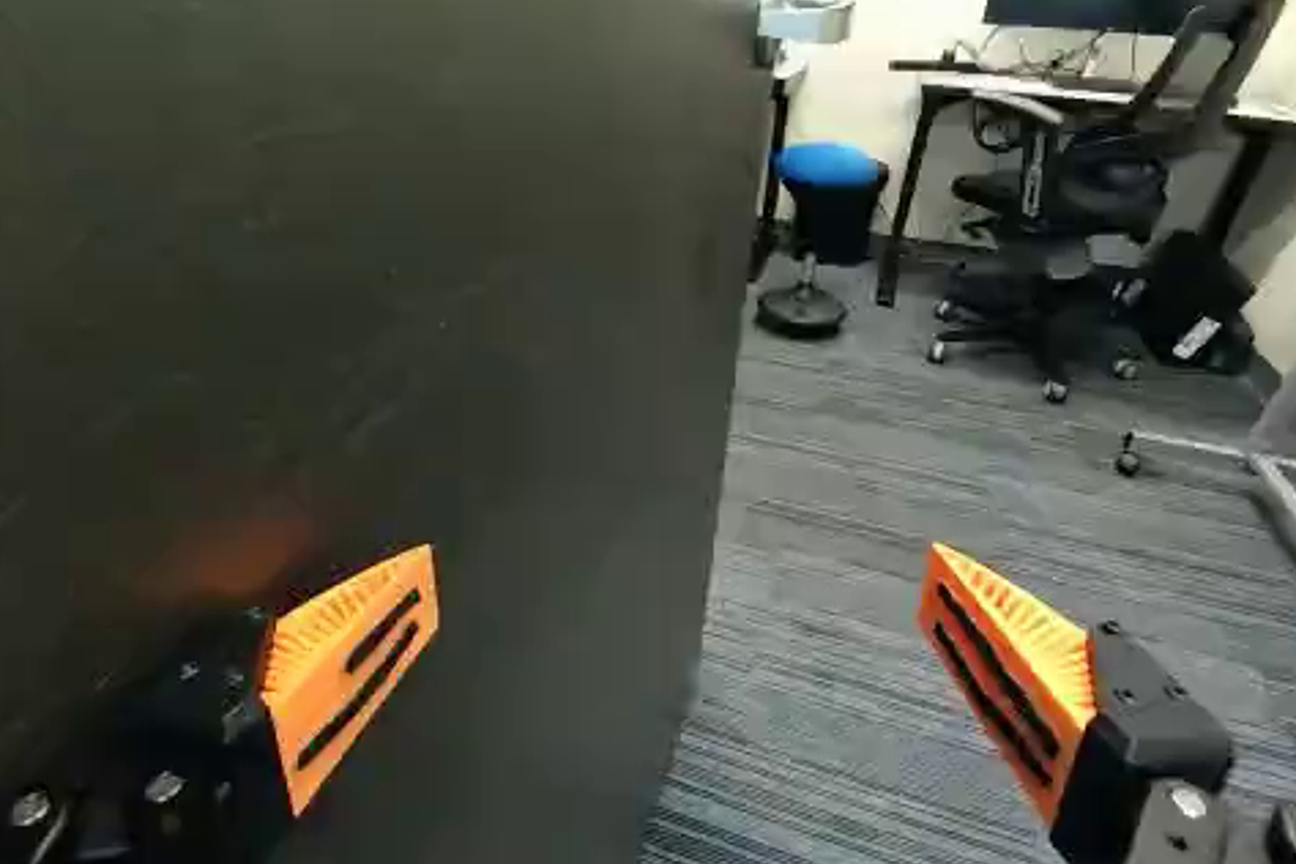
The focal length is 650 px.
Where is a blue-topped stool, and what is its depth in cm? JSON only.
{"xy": [835, 181], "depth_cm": 191.7}
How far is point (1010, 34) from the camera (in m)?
2.36
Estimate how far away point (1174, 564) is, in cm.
140.5
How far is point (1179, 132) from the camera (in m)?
1.62
